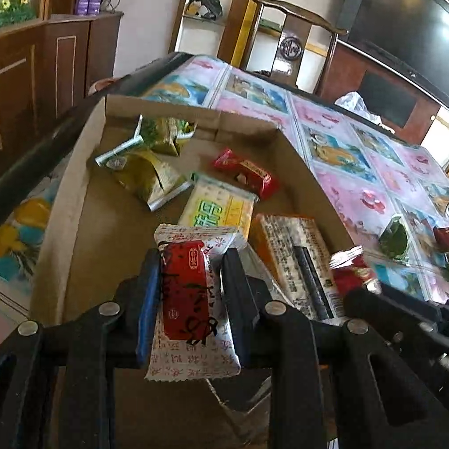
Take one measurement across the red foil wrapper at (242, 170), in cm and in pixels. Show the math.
Physical size: about 6.5 cm
Endpoints: (220, 155), (274, 191)
Size in pixels = sqrt((274 - 220)^2 + (191 - 155)^2) = 65 px
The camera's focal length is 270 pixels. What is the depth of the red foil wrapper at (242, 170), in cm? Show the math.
Distance from the camera = focal length * physical size / size in pixels = 270 * 6.5 / 65 = 27.0 cm
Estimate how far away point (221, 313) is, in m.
0.097
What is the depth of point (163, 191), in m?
0.203
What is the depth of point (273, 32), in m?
1.304
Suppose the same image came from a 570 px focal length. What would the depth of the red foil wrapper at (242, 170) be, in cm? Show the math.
Distance from the camera = focal length * physical size / size in pixels = 570 * 6.5 / 65 = 57.0 cm
